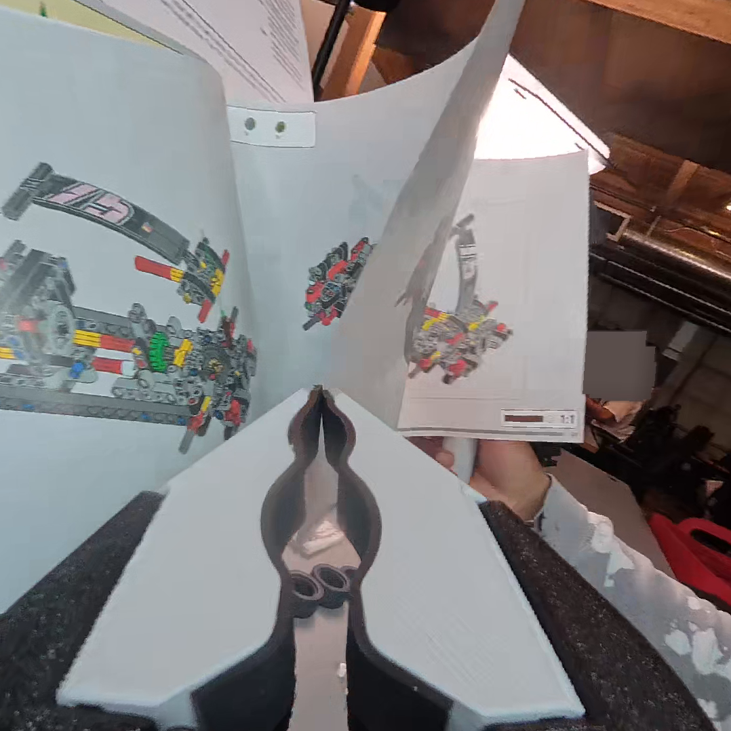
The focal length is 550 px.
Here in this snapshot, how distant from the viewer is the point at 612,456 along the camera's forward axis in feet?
11.140

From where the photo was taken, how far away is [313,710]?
0.372 metres

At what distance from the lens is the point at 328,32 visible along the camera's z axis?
93.37 inches

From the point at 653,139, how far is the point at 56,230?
4.311 meters

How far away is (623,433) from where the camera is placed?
393.6 cm

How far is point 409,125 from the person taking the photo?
12.21 inches

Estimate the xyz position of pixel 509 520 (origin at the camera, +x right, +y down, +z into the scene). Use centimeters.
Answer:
(2.4, 2.7, 9.2)

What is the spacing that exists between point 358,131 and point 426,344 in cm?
11.9

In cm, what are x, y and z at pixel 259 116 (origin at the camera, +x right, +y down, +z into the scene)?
(-5.8, -12.9, 31.2)

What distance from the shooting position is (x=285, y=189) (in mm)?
320

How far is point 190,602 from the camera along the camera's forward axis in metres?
0.070

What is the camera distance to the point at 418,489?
0.317ft

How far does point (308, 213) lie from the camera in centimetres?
32.1

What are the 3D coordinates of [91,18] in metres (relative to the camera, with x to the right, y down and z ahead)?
(-0.103, -0.127, 0.220)
